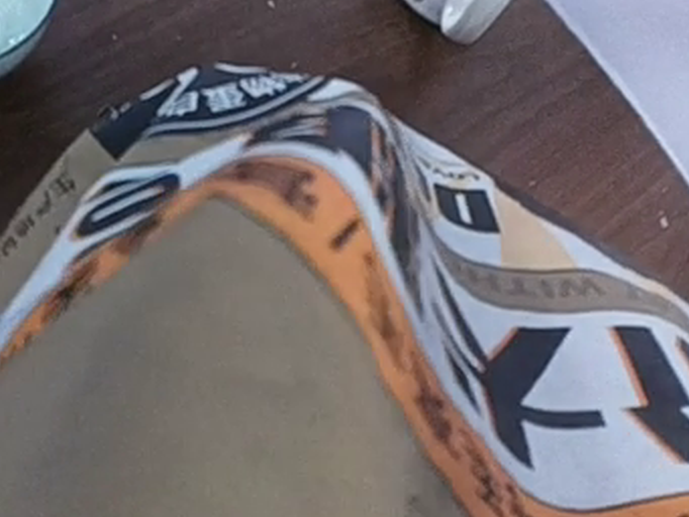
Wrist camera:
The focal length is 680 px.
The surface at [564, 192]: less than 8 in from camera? no
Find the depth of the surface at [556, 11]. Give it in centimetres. 60.2 cm
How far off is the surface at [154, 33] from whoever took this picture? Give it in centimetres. 37.6 cm
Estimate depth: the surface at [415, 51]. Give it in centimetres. 45.2 cm
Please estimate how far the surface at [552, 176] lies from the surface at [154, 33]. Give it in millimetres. 279 mm
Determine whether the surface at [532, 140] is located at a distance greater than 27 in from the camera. no
